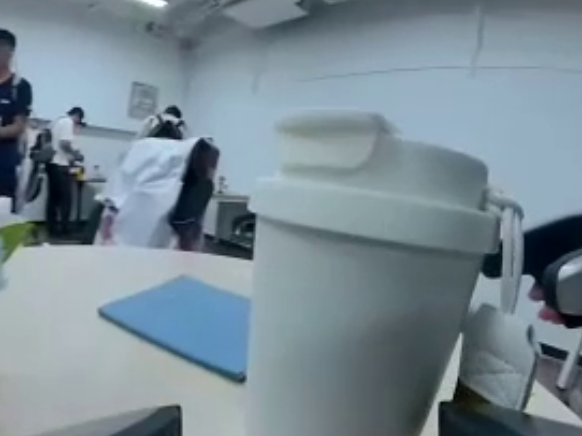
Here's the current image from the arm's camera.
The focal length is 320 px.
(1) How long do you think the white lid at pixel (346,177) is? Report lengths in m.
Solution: 0.061 m
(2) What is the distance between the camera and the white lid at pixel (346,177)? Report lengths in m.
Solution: 0.082 m
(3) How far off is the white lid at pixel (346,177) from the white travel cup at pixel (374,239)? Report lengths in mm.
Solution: 18 mm
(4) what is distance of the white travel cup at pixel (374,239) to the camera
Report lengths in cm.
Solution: 7.9 cm
